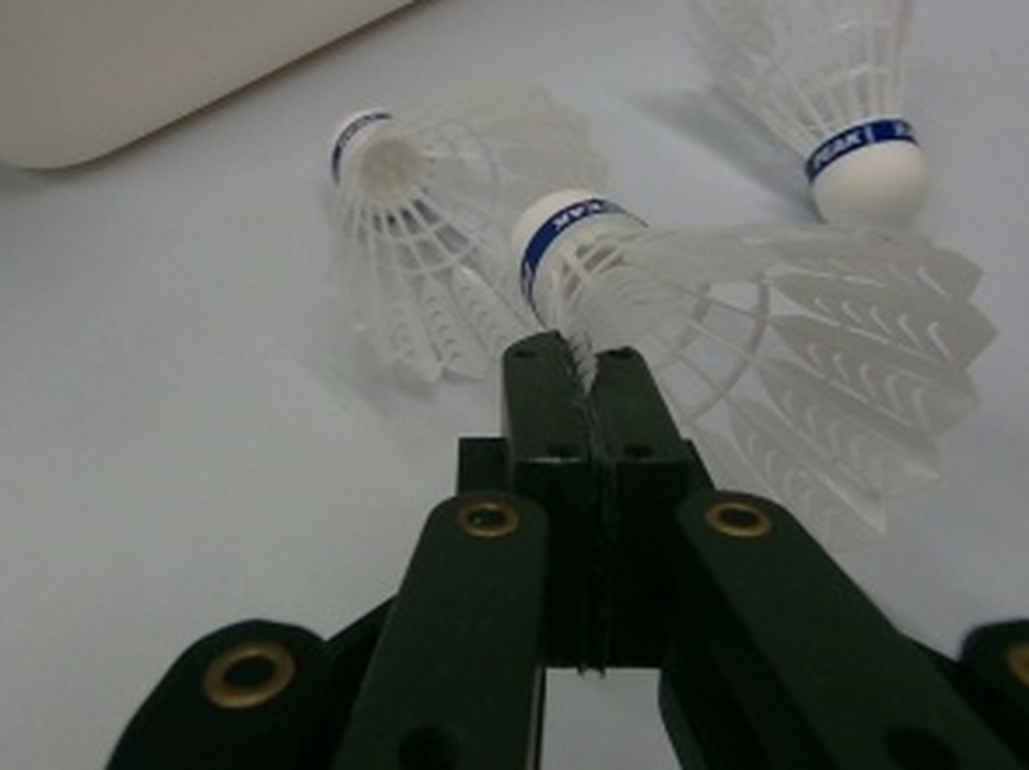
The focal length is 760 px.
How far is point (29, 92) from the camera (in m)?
0.205
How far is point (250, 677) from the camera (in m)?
0.054
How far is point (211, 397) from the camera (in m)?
0.174
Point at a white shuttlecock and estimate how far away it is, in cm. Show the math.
Pixel: (803, 5)
Endpoints: (718, 81), (903, 73)
Apparent span = √((903 − 718)² + (81 − 73)²) = 185 px
Actual span ≈ 4.6 cm
Distance from the camera = focal length × actual span / apparent span = 760 × 4.6 / 185 = 18.9 cm
